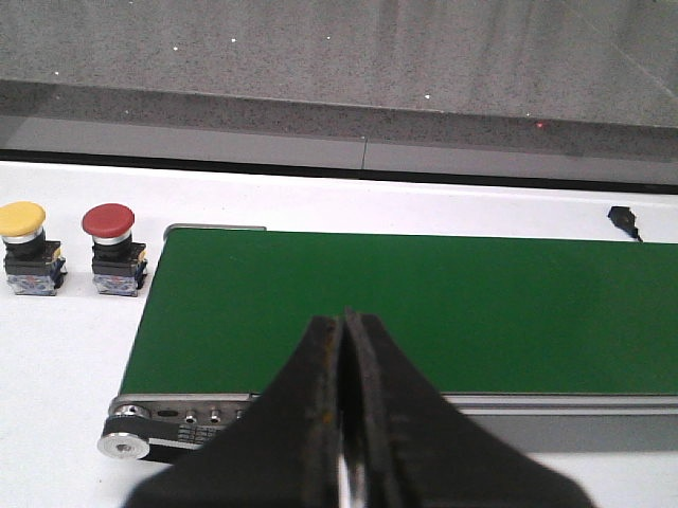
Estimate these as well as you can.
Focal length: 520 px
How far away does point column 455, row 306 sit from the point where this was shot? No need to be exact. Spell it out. fifteen inches
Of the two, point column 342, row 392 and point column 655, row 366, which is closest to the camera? point column 342, row 392
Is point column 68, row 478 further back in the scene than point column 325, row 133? no
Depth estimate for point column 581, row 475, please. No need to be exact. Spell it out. fourteen inches
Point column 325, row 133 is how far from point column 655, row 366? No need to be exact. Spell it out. fifteen inches
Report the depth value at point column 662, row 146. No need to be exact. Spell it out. twenty-three inches
